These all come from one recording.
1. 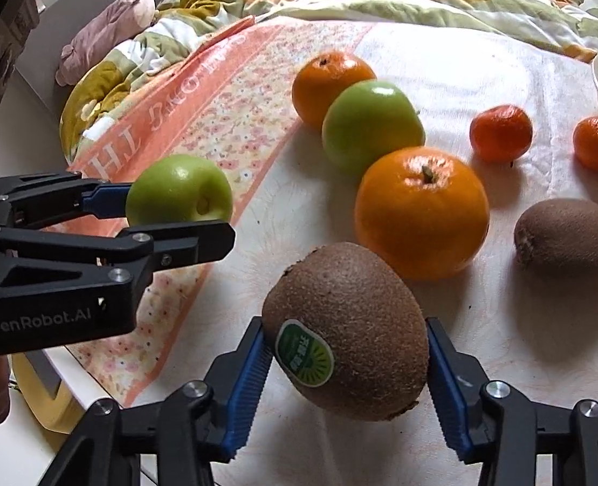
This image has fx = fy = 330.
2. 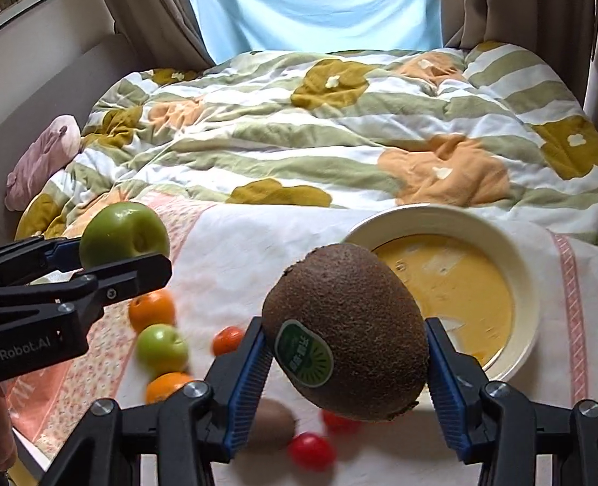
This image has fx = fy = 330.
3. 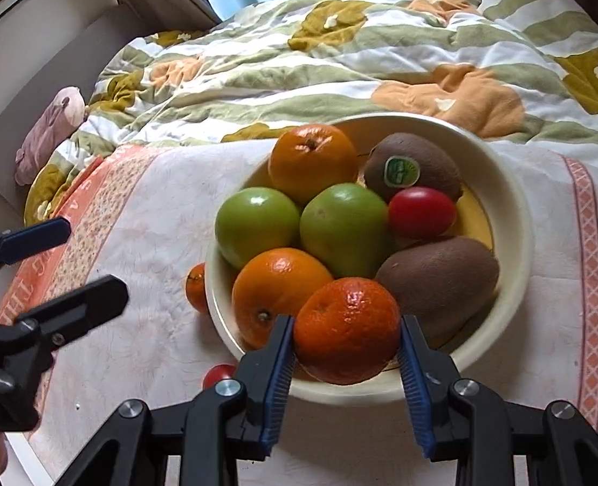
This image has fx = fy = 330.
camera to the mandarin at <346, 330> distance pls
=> Looks like 3.8 inches.
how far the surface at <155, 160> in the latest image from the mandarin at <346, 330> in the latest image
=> About 15.0 inches.
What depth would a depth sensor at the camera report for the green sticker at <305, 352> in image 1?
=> Roughly 3.6 inches from the viewpoint.
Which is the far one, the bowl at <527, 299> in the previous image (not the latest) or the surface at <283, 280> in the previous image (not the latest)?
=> It's the bowl at <527, 299> in the previous image (not the latest).
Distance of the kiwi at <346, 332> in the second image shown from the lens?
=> It's 3.5 inches away.
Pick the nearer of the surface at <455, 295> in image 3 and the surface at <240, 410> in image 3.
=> I'd say the surface at <240, 410> in image 3.
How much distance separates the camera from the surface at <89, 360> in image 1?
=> About 6.8 inches from the camera.
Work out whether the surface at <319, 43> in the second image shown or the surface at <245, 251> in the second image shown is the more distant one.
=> That would be the surface at <319, 43> in the second image shown.
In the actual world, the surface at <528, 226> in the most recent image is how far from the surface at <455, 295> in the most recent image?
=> My estimate is 2.3 inches.
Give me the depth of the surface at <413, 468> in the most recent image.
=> The depth is 5.3 inches.
